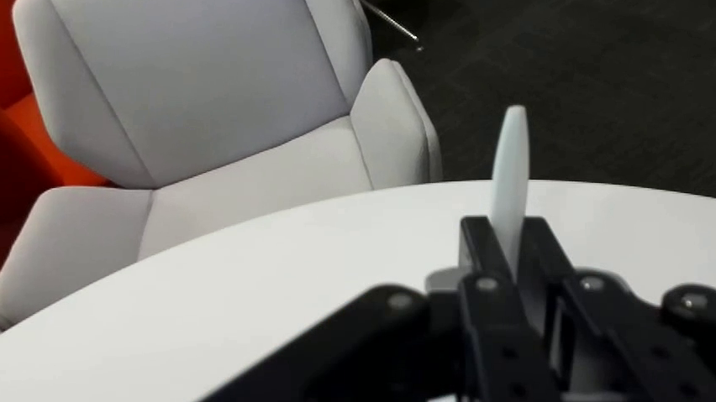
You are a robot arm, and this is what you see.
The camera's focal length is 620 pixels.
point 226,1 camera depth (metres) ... 1.00
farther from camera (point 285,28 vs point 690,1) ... point 690,1
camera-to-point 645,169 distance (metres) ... 1.32
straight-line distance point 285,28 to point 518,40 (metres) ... 1.10
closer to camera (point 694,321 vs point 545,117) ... point 694,321
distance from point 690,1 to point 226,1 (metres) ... 1.44
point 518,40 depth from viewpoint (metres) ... 1.90
